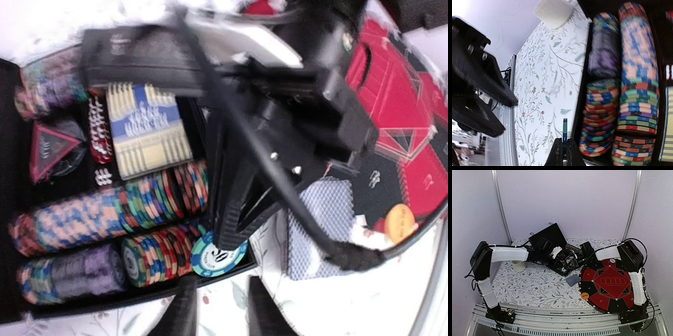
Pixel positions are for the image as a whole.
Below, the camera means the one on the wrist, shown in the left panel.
if the hand moves 59 mm straight ahead, does it still fall short of the single teal chip at [217, 260]

Nope

How far away from the viewer does the case at [84, 308] sit? A rough figure will do.

139 mm from the camera.

Which way should I jog the tool to line it up with the case at [84, 308], left or right?

Going by the photo, left.

How far left or right of the fingertips is the single teal chip at [217, 260]? A rough figure will do.

3 mm left, approximately.

From the gripper's perspective, how far above or below its aim is the case at [84, 308]? A rough figure will do.

Just 72 mm down.

